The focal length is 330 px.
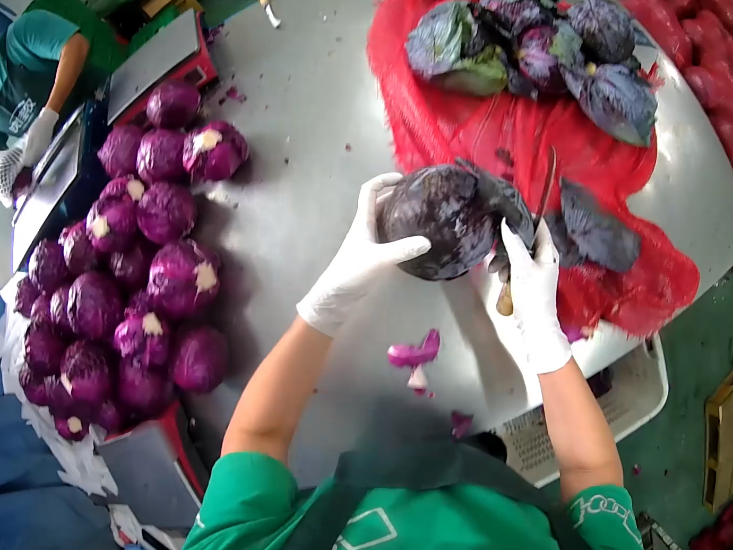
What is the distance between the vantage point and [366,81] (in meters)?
0.507

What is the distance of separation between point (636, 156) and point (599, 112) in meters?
0.126

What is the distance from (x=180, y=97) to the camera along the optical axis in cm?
46.3

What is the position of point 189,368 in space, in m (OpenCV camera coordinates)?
(-0.262, 0.134, 0.418)

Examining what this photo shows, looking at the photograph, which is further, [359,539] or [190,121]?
[190,121]

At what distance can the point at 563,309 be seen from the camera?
38.1cm

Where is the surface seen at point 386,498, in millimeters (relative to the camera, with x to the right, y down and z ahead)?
(14, 174, 211)

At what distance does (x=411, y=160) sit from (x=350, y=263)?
253mm

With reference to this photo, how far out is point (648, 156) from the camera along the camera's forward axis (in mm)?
384

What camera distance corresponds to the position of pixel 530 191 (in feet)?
1.492

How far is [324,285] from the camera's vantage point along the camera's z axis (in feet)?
1.095

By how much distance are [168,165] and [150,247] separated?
0.485ft

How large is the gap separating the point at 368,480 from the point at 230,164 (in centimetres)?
48.5

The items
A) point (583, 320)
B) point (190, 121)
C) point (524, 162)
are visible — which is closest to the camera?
point (583, 320)

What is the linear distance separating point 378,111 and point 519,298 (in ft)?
1.258

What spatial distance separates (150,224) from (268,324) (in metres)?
0.264

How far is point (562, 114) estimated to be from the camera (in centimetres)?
44.0

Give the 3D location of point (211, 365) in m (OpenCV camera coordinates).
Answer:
(-0.237, 0.135, 0.444)

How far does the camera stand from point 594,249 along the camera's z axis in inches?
16.51

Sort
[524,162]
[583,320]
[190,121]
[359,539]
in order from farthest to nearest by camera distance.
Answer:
[190,121]
[524,162]
[583,320]
[359,539]

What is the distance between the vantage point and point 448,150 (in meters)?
0.460

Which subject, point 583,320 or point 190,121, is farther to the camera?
point 190,121
